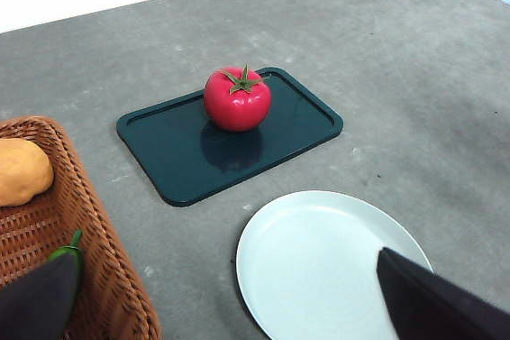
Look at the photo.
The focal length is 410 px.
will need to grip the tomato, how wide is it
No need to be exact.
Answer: Approx. 81 mm
